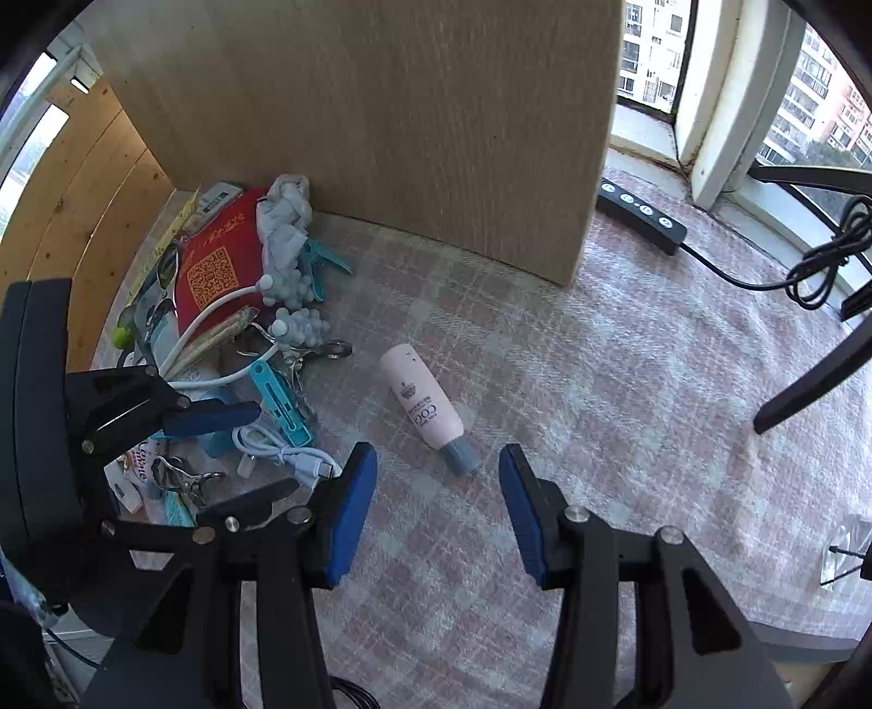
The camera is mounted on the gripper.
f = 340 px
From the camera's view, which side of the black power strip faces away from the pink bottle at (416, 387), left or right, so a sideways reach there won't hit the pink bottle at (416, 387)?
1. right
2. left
1.
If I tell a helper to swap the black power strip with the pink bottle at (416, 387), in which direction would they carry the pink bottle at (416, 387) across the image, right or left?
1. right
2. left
1.
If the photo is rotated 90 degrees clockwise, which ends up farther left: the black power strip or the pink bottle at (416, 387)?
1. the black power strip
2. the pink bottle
2.
